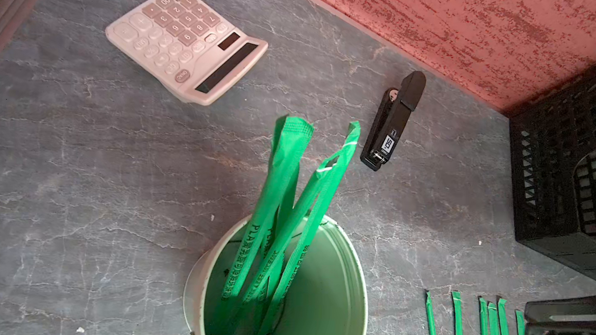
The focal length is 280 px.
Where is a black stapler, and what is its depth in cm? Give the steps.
Position in the image: (399, 101)
Edge pixels: (367, 165), (414, 71)
Apparent span = √((414 - 367)² + (165 - 71)²) = 105 px
True span ≈ 14.9 cm
Distance from the camera = focal length × true span / apparent span = 280 × 14.9 / 105 = 39.7 cm
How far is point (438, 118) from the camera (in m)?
0.51
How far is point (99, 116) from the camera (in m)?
0.29
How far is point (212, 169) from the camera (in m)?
0.32
